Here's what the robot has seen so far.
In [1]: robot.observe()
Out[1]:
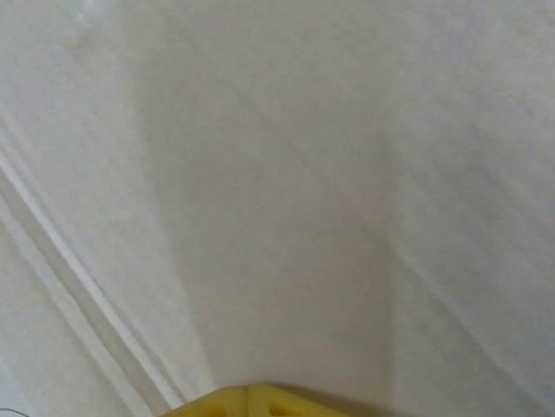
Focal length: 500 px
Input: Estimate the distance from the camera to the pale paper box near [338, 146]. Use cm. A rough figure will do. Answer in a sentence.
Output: I'd estimate 9cm.
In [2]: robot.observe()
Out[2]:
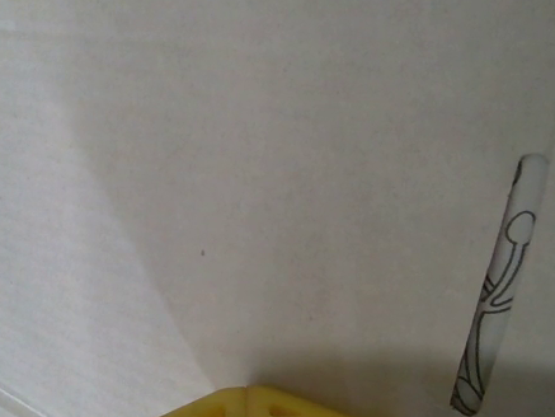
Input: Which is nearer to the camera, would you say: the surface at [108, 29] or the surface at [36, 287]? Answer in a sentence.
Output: The surface at [108, 29] is nearer.
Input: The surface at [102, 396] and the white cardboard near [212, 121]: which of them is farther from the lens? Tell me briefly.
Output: Looks like the surface at [102, 396].
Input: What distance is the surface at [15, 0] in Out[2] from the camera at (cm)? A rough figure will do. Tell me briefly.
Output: Somewhere near 11cm.
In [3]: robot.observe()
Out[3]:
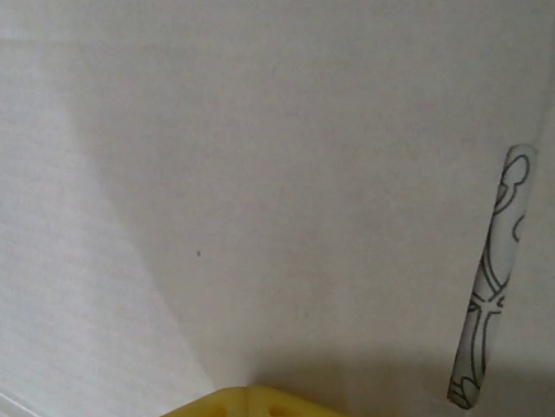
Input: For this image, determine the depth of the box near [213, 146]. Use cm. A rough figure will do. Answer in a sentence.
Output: The box near [213, 146] sits about 9cm away.
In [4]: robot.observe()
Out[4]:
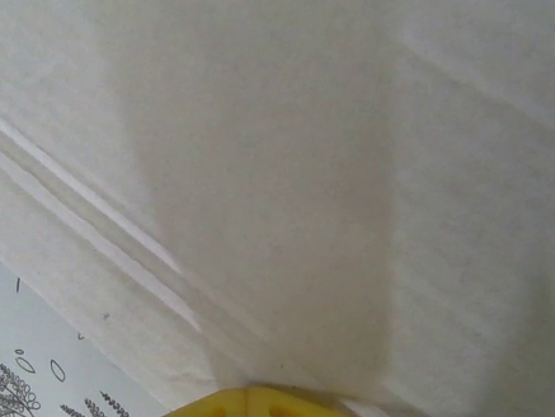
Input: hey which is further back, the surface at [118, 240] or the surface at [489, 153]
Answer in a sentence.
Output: The surface at [118, 240] is deeper.
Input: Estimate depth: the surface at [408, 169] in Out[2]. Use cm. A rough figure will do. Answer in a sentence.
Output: The surface at [408, 169] in Out[2] sits about 7cm away.
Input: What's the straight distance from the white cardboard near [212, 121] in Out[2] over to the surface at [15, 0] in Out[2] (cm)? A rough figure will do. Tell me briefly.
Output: 6cm or so.
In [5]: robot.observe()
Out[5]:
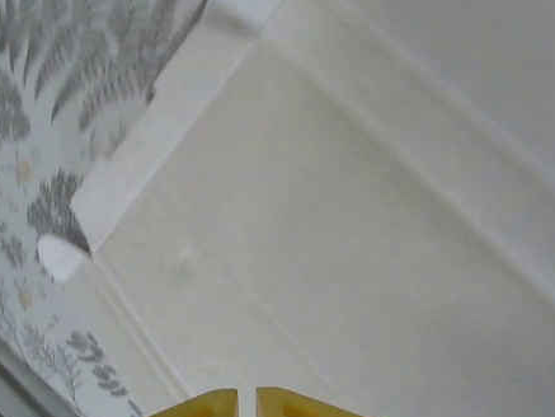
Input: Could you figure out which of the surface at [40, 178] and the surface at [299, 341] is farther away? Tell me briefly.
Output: The surface at [40, 178], by depth.
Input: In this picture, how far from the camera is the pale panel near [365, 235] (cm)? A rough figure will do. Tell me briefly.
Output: 19cm, roughly.
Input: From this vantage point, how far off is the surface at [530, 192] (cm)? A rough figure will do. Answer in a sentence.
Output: I'd estimate 16cm.
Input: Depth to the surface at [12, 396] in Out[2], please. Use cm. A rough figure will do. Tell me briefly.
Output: Somewhere near 12cm.
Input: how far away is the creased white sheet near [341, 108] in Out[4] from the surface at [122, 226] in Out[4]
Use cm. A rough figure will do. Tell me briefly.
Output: About 5cm apart.
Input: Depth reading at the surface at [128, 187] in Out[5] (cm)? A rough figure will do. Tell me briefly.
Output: Roughly 23cm.
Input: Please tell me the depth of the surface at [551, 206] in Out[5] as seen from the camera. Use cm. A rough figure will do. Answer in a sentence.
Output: It's roughly 16cm from the lens.
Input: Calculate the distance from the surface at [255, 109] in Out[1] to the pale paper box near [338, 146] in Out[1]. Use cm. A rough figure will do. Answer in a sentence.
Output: The distance is about 2cm.
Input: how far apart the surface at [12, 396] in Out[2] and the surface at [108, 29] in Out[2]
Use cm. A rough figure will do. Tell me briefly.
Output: Around 10cm.
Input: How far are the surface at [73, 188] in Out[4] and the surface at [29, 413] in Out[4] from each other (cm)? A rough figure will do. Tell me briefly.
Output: About 6cm, straight-line.
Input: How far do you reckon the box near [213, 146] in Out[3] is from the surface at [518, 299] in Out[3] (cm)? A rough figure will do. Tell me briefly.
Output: Roughly 5cm.
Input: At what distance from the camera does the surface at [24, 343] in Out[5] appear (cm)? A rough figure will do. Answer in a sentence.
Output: I'd say 27cm.
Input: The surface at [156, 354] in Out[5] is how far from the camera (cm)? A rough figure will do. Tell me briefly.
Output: Maybe 23cm.
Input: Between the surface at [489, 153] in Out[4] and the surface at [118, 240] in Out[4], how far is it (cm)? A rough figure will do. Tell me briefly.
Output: Approximately 7cm.
